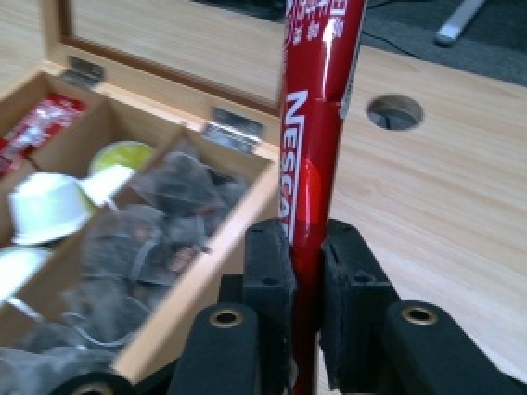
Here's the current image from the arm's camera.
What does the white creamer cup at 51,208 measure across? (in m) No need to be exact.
Approximately 0.05 m.
